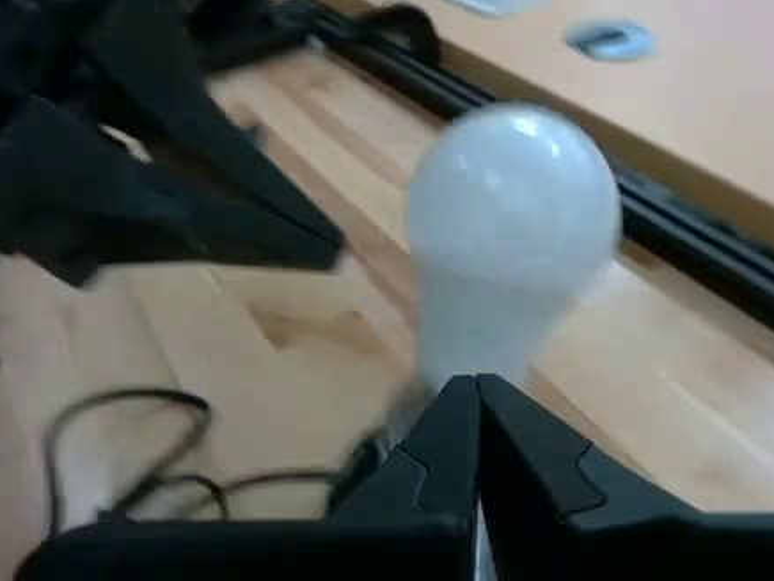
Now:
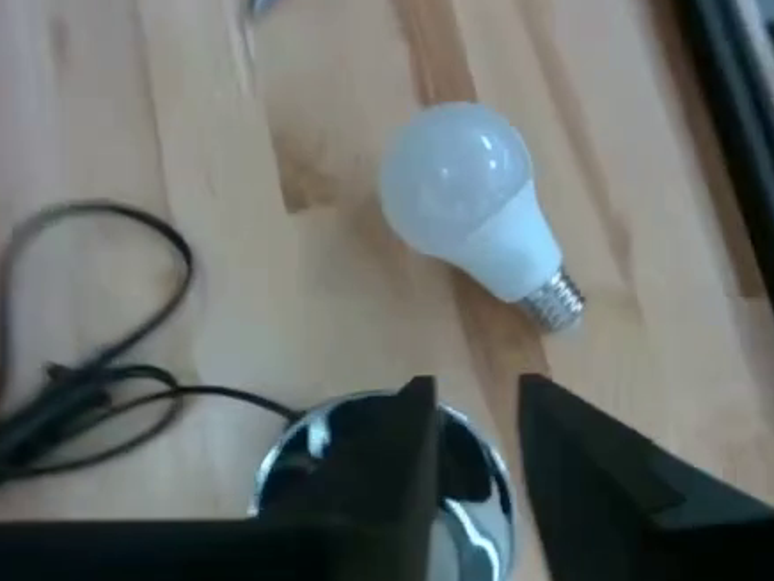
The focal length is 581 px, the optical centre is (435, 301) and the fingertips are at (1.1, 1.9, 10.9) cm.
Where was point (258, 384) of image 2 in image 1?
[283, 468]
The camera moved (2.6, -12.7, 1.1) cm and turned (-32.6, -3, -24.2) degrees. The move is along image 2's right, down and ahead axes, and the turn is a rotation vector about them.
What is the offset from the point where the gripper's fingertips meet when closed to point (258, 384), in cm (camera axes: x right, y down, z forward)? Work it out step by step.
In image 1: (283, 468)
Lens distortion: small
With the camera's turn undone = (283, 468) rotated by (32.6, 3, 24.2) degrees = (326, 64)
Disparity in y = 64 − 384 = -320 px
Pixels from centre = 64 − 301 = -237 px
Depth = (focal length × move down − pixels from centre × move ahead) / disparity = (581 × (-12.7) − (-237) × 1.1) / (-320) = (-7378.7 − (-260.7)) / (-320) = -7118 / (-320) = 22.2 cm
Right of the camera = (x − centre x) × depth / focal length = (258 − 435) × 22.2 / 581 = -6.8 cm
Down from the camera = (y − centre y) × depth / focal length = (384 − 301) × 22.2 / 581 = 3.2 cm
From the fingertips = (right, down, depth) − fingertips = (-6.8, 3.2, 22.2) − (1.1, 1.9, 10.9) = (-7.9, 1.3, 11.3) cm
Would the fingertips close on that exact spot? no
